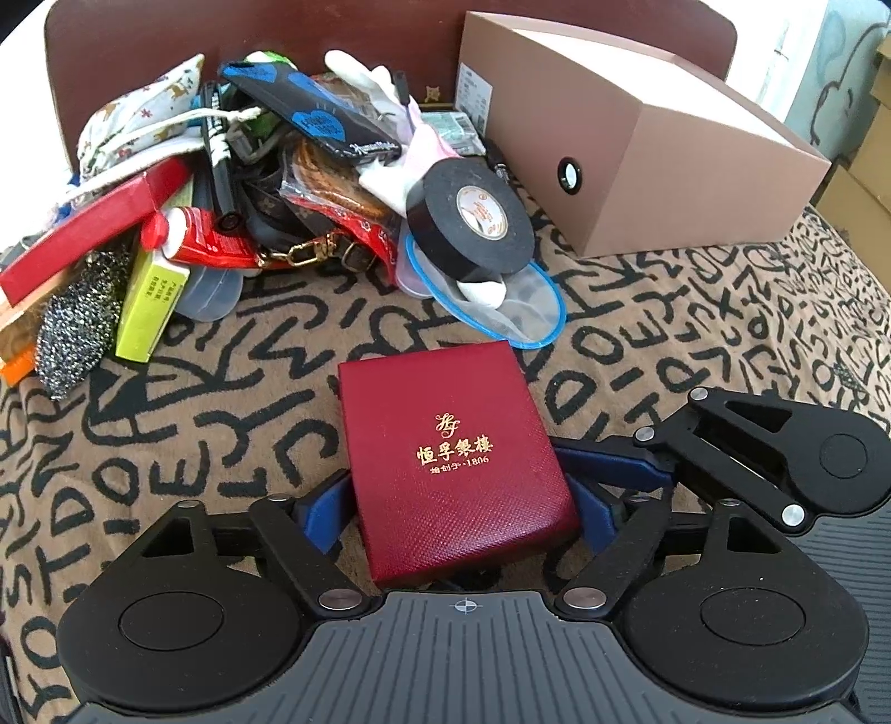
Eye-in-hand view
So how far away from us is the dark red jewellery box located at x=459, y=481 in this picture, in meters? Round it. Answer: About 0.12 m.
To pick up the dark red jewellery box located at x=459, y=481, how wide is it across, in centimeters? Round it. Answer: Just about 6 cm.
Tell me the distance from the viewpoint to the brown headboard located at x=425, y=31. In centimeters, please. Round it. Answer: Roughly 30 cm.
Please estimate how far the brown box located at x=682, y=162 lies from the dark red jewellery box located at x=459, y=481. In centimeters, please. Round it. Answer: They're about 23 cm apart.
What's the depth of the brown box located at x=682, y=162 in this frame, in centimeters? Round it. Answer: 21 cm from the camera.
